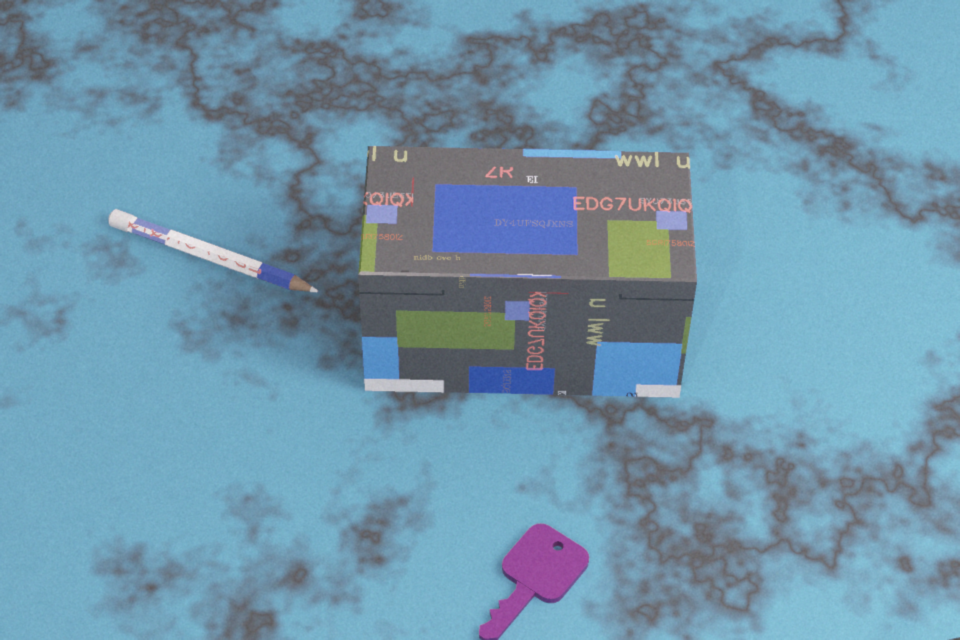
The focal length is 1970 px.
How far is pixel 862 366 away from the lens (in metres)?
0.759

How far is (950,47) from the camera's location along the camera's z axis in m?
0.867

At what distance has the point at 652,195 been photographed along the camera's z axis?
28.21 inches

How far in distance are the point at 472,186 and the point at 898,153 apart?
211 millimetres

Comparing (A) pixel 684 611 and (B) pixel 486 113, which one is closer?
(A) pixel 684 611

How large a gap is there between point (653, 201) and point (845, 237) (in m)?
0.120

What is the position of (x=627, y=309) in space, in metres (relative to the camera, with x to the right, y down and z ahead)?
(0.053, -0.004, 0.706)

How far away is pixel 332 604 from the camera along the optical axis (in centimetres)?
69.2

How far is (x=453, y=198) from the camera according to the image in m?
0.715

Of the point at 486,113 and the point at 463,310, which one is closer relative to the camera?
the point at 463,310

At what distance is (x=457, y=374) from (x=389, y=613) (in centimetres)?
9.9

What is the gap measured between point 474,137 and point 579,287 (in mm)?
154

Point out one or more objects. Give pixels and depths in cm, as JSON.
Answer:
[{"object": "key", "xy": [536, 574], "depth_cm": 69.6}, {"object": "pencil", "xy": [207, 251], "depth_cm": 78.2}]

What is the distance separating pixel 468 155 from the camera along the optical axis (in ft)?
2.387

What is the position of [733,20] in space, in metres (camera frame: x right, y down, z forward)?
(0.113, -0.133, 0.876)

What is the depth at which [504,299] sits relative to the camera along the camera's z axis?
70.3cm

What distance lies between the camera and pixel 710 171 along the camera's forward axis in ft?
2.691

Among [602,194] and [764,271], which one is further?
[764,271]
